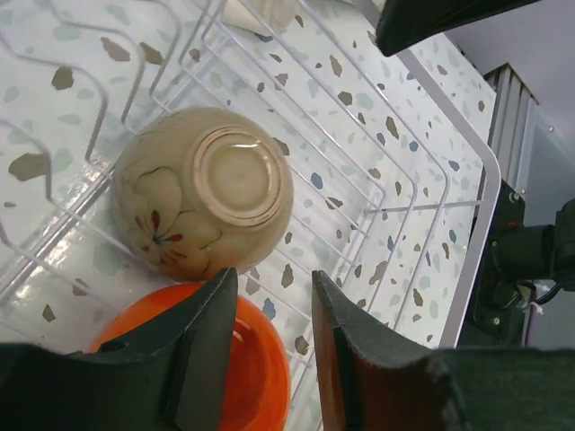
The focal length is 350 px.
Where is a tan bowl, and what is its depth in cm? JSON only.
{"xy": [204, 186], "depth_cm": 17.2}
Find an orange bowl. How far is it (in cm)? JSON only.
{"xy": [256, 400], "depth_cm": 15.7}
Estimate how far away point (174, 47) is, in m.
0.263
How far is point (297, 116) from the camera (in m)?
0.317
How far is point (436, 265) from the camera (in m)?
0.387
